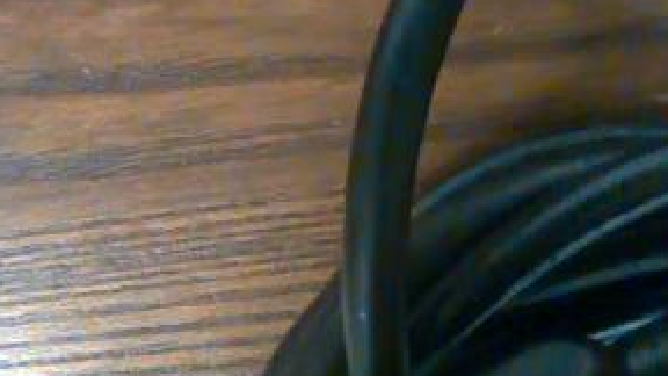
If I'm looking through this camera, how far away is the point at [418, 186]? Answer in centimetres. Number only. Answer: 9.3
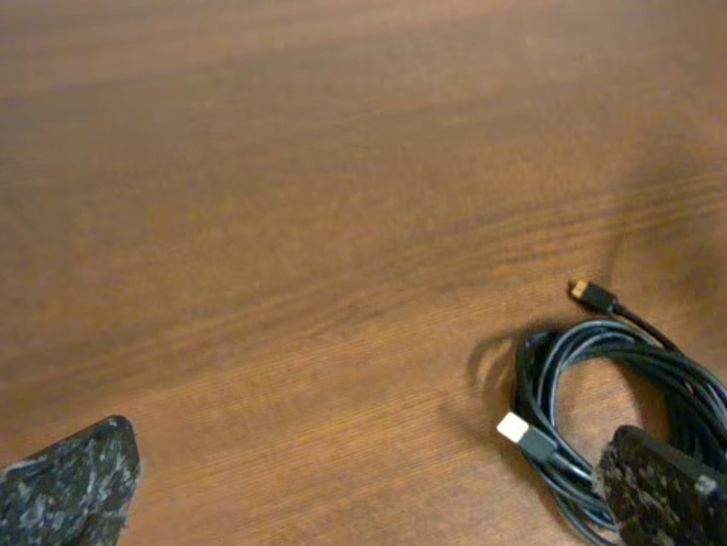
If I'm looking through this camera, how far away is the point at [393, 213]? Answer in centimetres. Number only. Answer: 36.0
